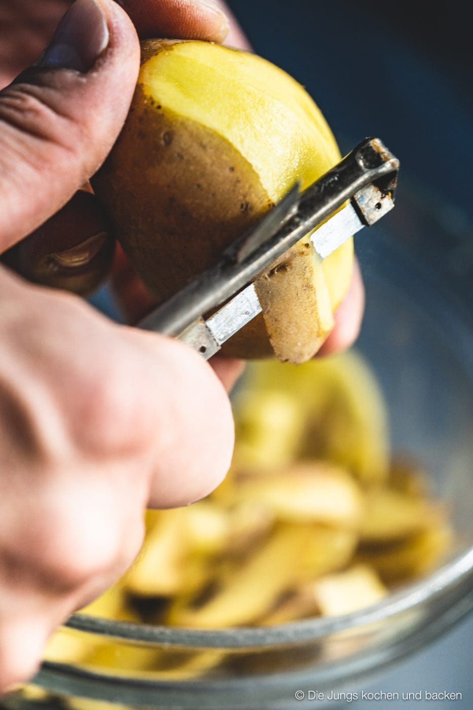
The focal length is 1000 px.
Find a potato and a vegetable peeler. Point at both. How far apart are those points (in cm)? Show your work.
Potato: at (221, 184), depth ≈ 22.2 cm
Vegetable peeler: at (274, 240), depth ≈ 21.2 cm
Difference across the image ≈ 1.8 cm
Depth difference = 22.2 − 21.2 = 1.0 cm
Distance = √(difference across the image² + depth difference²) = √(1.8² + 1.0²) = 2.1 cm
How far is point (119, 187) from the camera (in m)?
0.23
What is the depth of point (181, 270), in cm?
23.6
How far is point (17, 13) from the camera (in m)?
0.32
